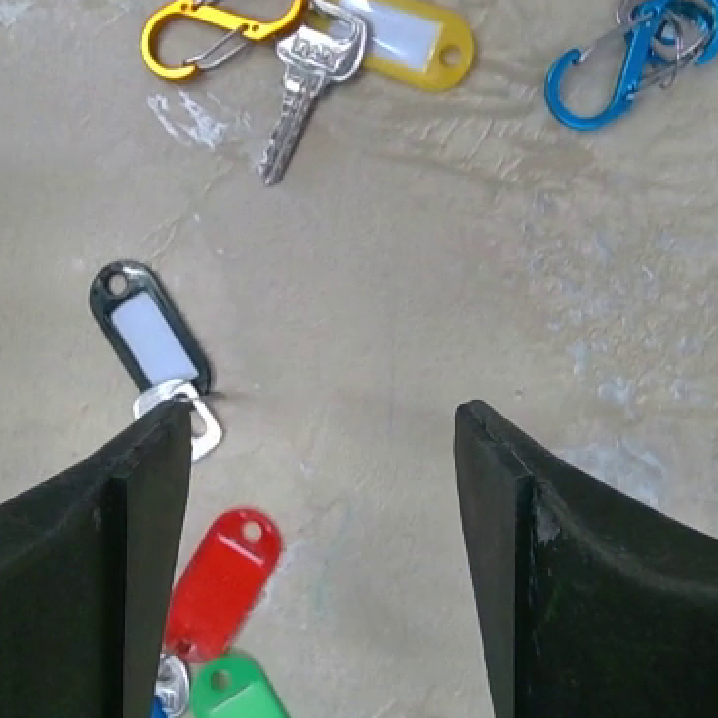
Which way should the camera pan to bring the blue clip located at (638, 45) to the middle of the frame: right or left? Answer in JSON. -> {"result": "right"}
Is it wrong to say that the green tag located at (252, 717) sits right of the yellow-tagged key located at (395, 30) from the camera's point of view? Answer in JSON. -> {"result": "yes"}
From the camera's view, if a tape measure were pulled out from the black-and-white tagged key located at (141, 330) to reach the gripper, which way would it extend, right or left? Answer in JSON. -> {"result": "right"}
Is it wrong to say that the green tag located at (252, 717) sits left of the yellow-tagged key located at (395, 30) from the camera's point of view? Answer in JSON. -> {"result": "no"}
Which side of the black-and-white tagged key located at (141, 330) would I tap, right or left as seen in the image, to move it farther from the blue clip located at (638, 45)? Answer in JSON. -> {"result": "right"}
